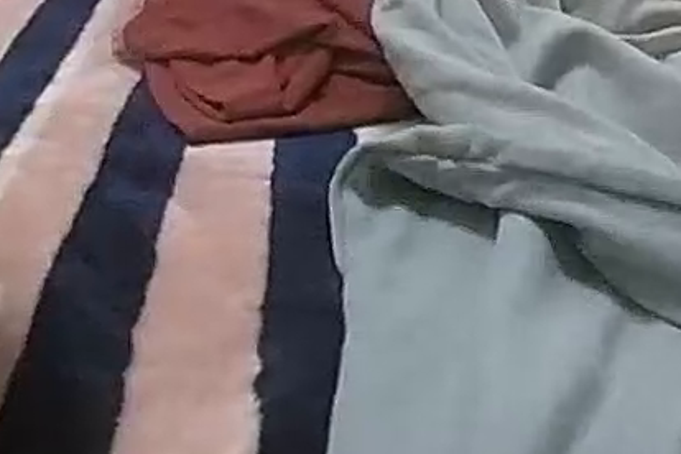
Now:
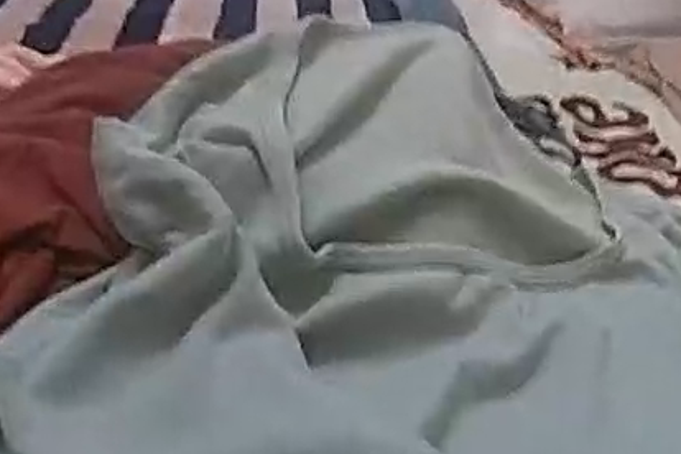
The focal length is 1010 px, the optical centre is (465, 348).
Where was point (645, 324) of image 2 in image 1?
out of view
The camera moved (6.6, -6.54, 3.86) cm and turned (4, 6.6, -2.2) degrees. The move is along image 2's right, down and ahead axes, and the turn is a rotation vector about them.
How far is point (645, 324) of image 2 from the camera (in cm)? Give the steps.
Same point in image 1: out of view, so can't triangulate
Estimated depth ≈ 48.6 cm
